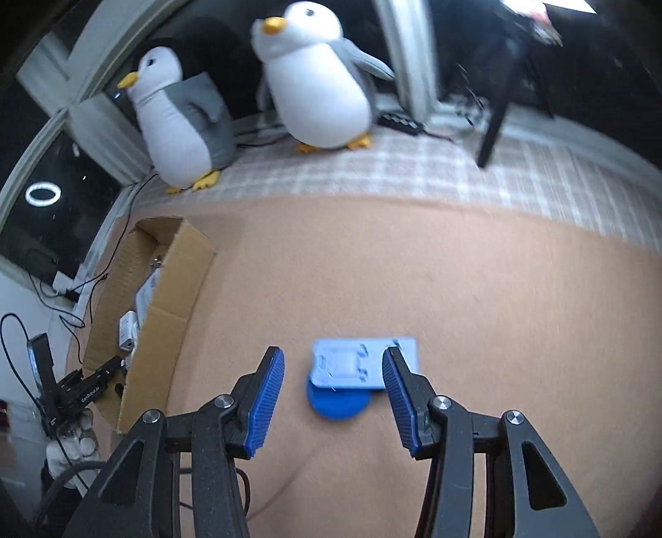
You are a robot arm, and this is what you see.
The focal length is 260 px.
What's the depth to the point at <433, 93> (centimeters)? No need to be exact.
25cm
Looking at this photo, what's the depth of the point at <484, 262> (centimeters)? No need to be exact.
20cm
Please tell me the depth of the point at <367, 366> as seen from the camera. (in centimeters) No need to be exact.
18cm
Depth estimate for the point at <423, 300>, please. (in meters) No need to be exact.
0.20m
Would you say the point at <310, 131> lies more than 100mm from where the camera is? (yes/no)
Yes
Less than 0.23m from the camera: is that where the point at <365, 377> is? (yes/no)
Yes
